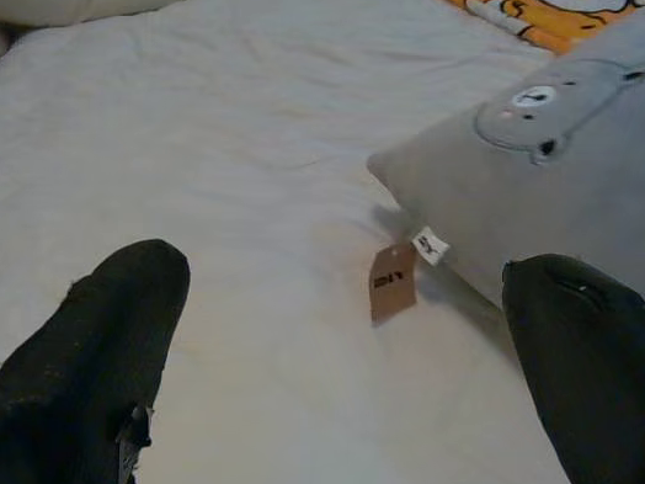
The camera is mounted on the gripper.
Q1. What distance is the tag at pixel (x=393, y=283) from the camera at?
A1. Its depth is about 0.328 metres.

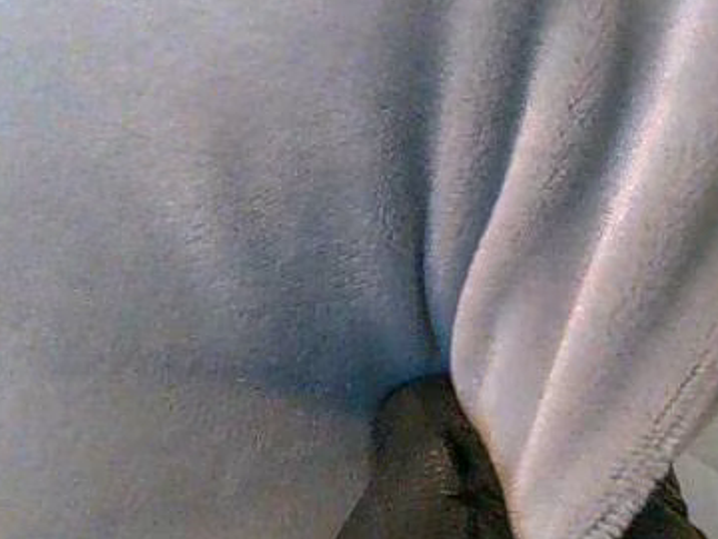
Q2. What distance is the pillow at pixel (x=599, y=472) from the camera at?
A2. Its depth is about 0.063 metres.

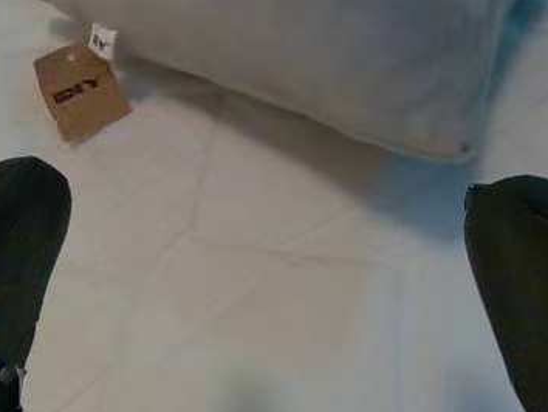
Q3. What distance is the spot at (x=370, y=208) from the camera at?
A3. Its depth is about 0.268 metres.

